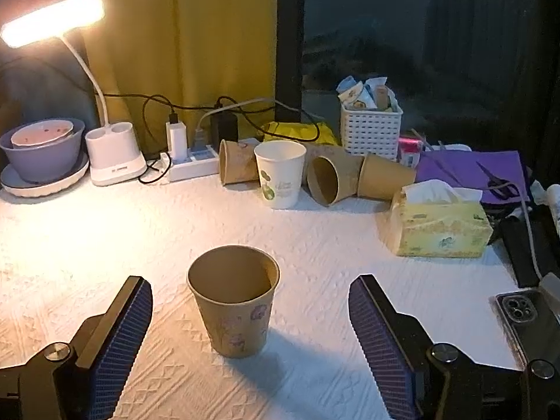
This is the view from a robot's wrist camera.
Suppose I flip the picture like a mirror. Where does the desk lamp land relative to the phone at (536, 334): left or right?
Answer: right
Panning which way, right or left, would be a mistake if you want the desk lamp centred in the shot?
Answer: right
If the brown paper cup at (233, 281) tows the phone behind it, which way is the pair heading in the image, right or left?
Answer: left
